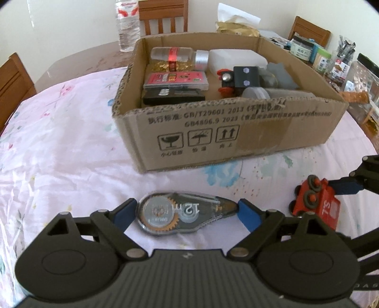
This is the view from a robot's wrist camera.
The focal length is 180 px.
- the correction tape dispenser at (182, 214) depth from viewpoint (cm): 13.5
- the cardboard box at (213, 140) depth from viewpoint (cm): 14.9
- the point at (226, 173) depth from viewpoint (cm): 17.5
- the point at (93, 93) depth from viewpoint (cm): 26.4
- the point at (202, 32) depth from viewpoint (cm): 26.9
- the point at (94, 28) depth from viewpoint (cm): 81.3
